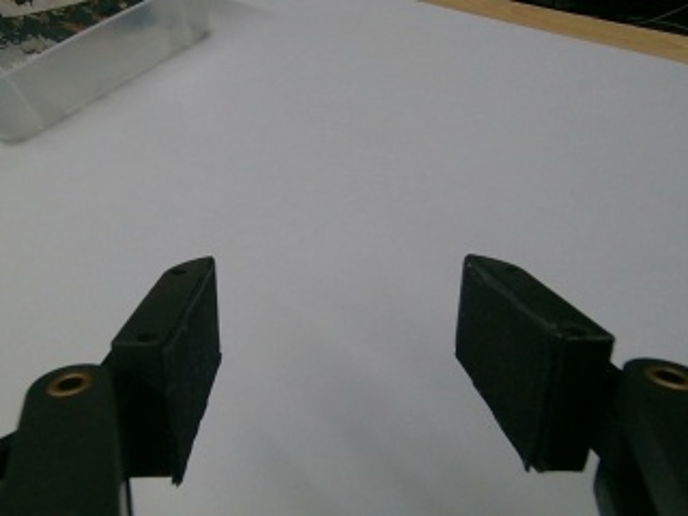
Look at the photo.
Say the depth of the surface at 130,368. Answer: 2.6 inches.
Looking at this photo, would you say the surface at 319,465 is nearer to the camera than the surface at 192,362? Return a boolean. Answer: False
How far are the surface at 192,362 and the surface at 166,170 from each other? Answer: 9.7 inches.
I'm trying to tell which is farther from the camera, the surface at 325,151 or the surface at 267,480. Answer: The surface at 325,151.
